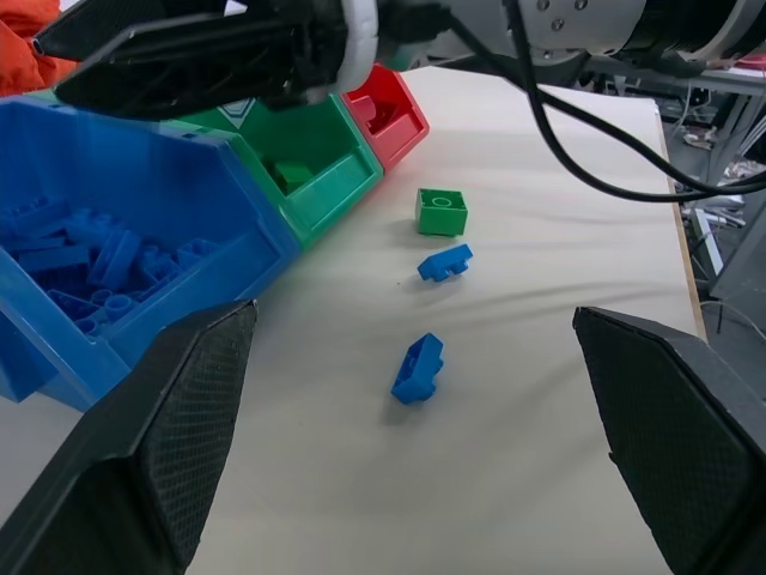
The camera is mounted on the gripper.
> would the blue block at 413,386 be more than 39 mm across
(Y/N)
N
